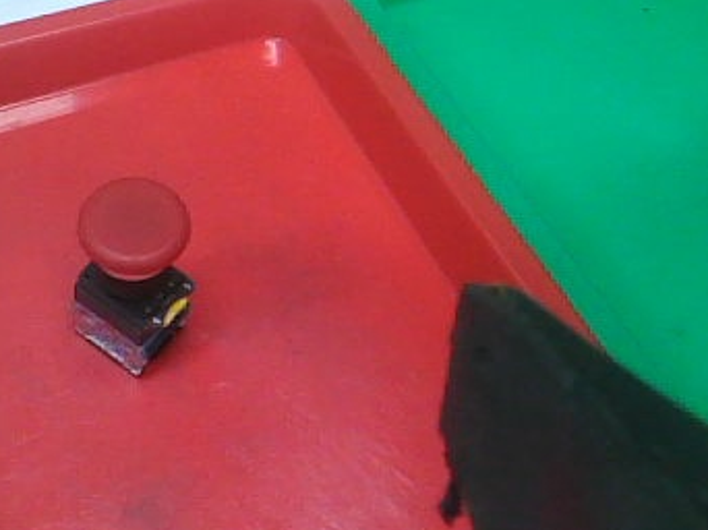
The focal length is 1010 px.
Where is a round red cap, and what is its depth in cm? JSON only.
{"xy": [133, 226], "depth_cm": 33.9}
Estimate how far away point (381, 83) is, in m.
0.458
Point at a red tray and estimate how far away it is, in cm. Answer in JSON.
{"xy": [230, 504], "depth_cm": 35.6}
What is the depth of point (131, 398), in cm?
38.0
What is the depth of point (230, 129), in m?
0.470
